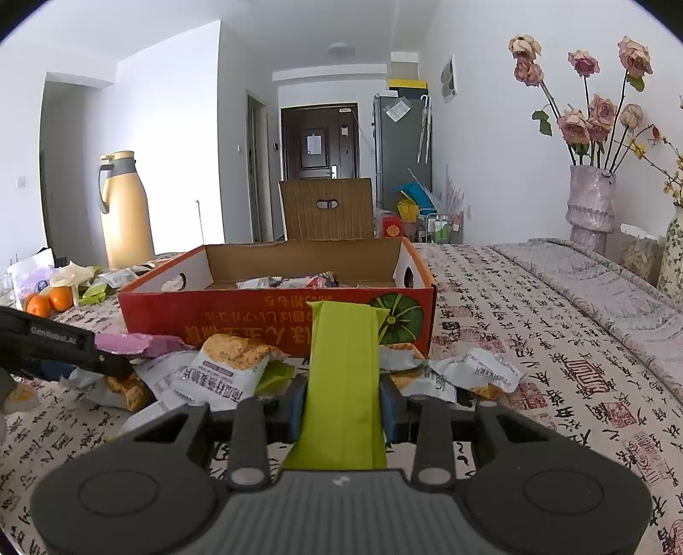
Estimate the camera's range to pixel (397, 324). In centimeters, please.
26.8

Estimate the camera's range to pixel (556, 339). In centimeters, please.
29.6

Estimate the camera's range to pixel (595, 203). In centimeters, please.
50.9

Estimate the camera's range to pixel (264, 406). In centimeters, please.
9.1

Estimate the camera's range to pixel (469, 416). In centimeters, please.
8.7

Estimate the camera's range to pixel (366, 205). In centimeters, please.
128.6

